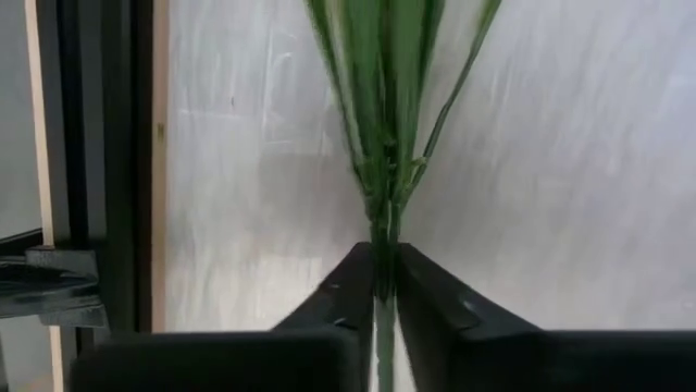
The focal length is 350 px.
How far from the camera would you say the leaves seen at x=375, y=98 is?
9.1 centimeters
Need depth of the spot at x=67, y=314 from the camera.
10.5 centimeters
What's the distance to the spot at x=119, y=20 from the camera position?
9.6 centimeters
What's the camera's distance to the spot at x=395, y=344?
11.0 centimeters
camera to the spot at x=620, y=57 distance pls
9.0 centimeters
